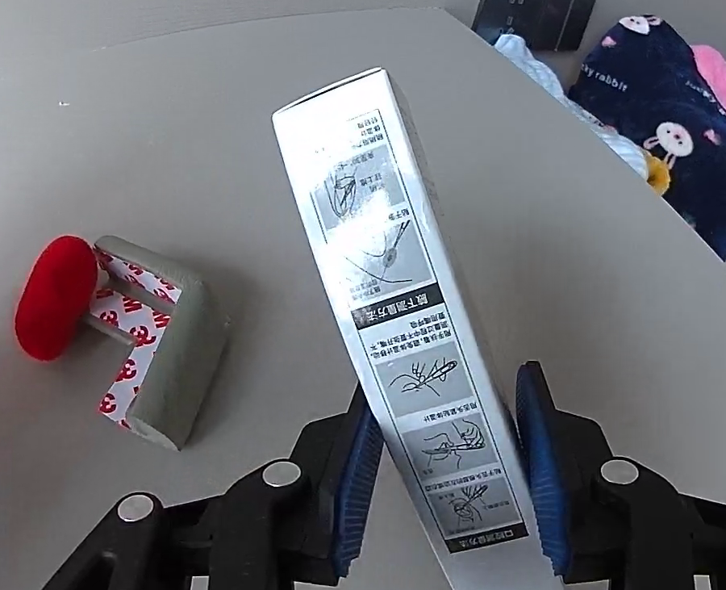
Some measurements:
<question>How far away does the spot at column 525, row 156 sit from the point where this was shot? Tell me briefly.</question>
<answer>From the viewpoint of this photo, the spot at column 525, row 156 is 11.2 inches away.</answer>
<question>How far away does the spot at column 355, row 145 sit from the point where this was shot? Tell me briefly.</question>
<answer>From the viewpoint of this photo, the spot at column 355, row 145 is 3.7 inches away.</answer>
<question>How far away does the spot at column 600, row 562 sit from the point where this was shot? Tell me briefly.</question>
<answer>From the viewpoint of this photo, the spot at column 600, row 562 is 2.4 inches away.</answer>
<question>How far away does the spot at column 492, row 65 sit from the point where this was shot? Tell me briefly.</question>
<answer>From the viewpoint of this photo, the spot at column 492, row 65 is 14.0 inches away.</answer>
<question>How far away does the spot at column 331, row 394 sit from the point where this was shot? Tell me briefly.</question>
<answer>From the viewpoint of this photo, the spot at column 331, row 394 is 7.2 inches away.</answer>
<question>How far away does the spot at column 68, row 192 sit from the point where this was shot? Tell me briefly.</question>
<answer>From the viewpoint of this photo, the spot at column 68, row 192 is 8.9 inches away.</answer>
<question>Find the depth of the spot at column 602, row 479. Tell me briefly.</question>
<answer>The spot at column 602, row 479 is at a depth of 2.8 inches.</answer>
